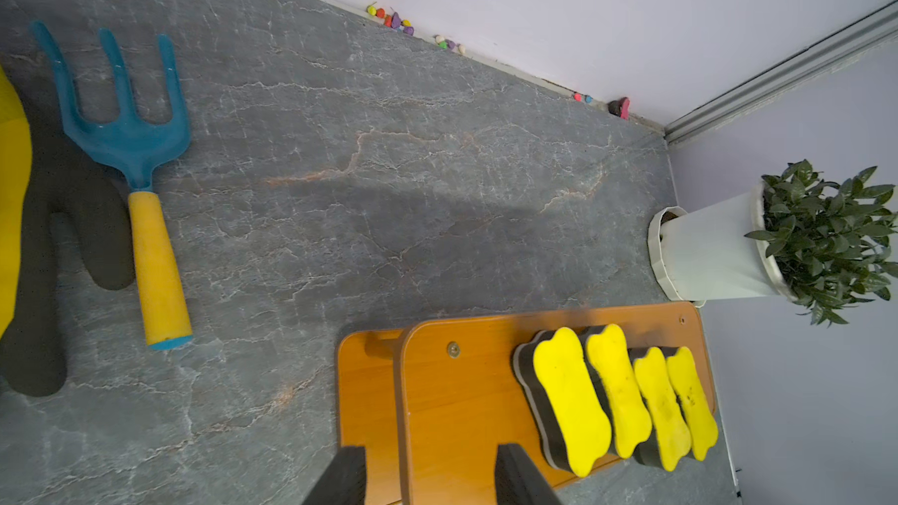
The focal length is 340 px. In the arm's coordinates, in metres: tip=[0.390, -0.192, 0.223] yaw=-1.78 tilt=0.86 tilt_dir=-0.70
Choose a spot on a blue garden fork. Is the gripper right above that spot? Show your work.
Blue garden fork: pixel (131, 145)
Going straight down, the gripper lands at: (302, 403)
Error right in the image ≈ -0.133 m
Error up in the image ≈ 0.168 m
Image right, in the arm's axes = (cos(yaw), sin(yaw)) = (cos(-1.78), sin(-1.78)) = (-0.208, -0.978)
Image up, in the arm's axes = (-sin(yaw), cos(yaw)) = (0.978, -0.208)
Move = error right × image right + error up × image up = -0.133 × (-0.208, -0.978) + 0.168 × (0.978, -0.208) = (0.192, 0.095) m
Target = tip + move = (0.390, -0.192) + (0.192, 0.095) = (0.582, -0.097) m
Length of the move = √(0.192² + 0.095²) = 0.214 m
Lined up (within 0.02 m)? 0.214 ≥ 0.02, so no
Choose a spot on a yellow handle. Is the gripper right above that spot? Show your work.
Yellow handle: pixel (168, 327)
Going straight down, the gripper lands at: (302, 403)
Error right in the image ≈ -0.091 m
Error up in the image ≈ 0.049 m
Image right, in the arm's axes = (cos(yaw), sin(yaw)) = (cos(-1.78), sin(-1.78)) = (-0.208, -0.978)
Image up, in the arm's axes = (-sin(yaw), cos(yaw)) = (0.978, -0.208)
Move = error right × image right + error up × image up = -0.091 × (-0.208, -0.978) + 0.049 × (0.978, -0.208) = (0.067, 0.079) m
Target = tip + move = (0.390, -0.192) + (0.067, 0.079) = (0.457, -0.113) m
Length of the move = √(0.067² + 0.079²) = 0.104 m
Lined up (within 0.02 m)? 0.104 ≥ 0.02, so no
